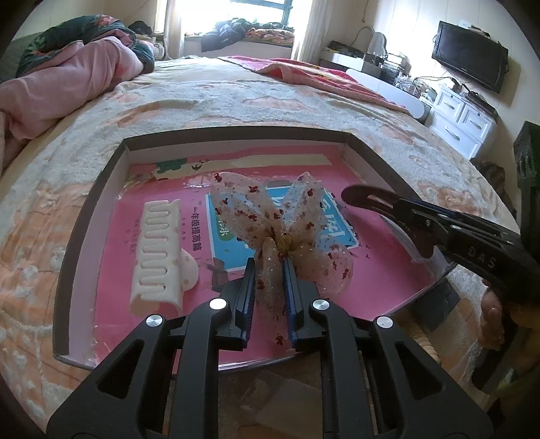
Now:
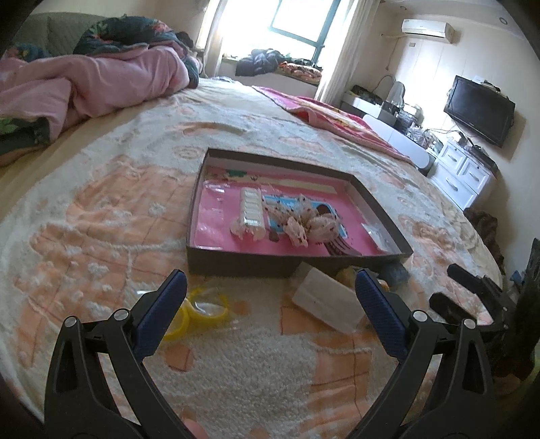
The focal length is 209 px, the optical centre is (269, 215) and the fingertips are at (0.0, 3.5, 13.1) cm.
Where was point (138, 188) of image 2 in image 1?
[48, 226]
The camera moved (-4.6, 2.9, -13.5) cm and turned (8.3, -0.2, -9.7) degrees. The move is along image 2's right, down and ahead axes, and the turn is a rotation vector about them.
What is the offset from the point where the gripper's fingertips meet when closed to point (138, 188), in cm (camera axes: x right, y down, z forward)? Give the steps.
Same point in image 1: (48, 226)
Lens distortion: too large to triangulate
Depth ≈ 25.7 cm
Right of the camera ≈ -18.9 cm
Down from the camera ≈ -3.8 cm
Offset = (right, down, depth) - fingertips = (-18.9, -3.8, 25.7) - (0.0, 3.5, 13.1) = (-18.9, -7.3, 12.6) cm
Is that point where the fingertips would close? no
